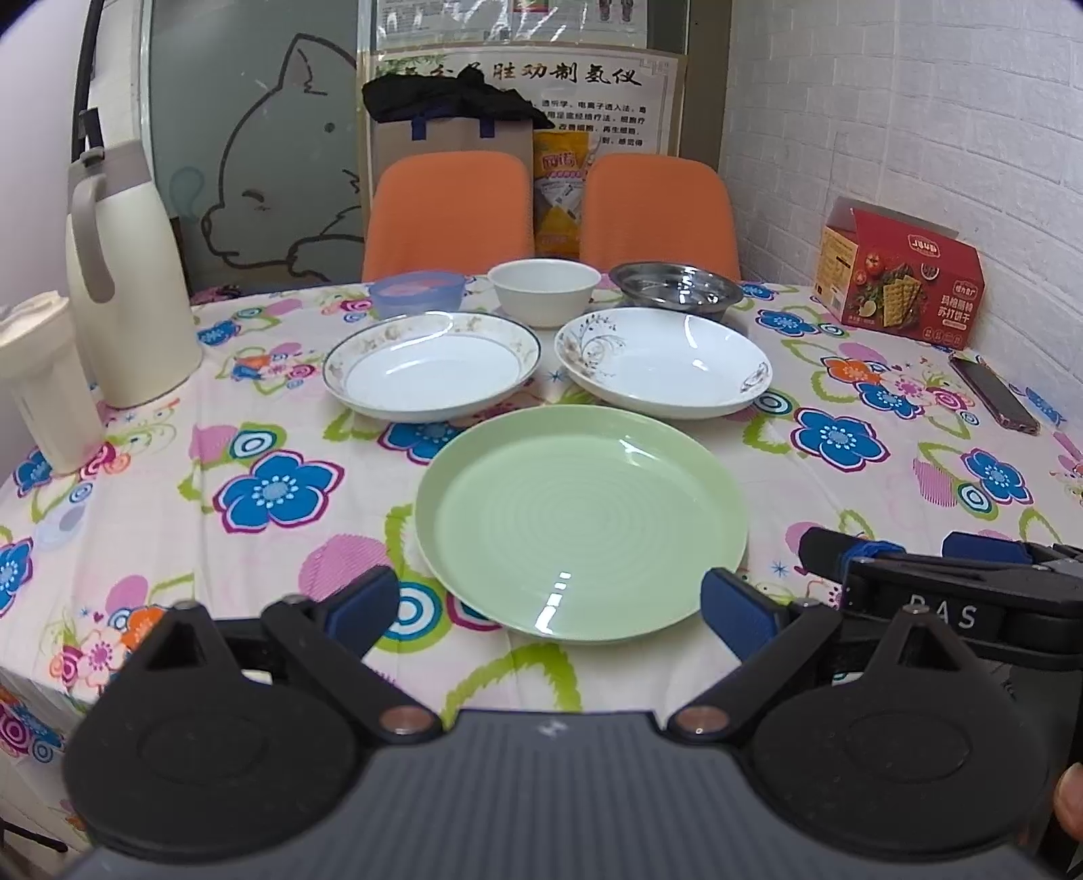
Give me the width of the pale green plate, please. It measures about 18.2 centimeters.
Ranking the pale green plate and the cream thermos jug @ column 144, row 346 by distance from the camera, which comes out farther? The farther one is the cream thermos jug.
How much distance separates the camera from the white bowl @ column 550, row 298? The camera is 45.9 centimeters from the white bowl @ column 550, row 298.
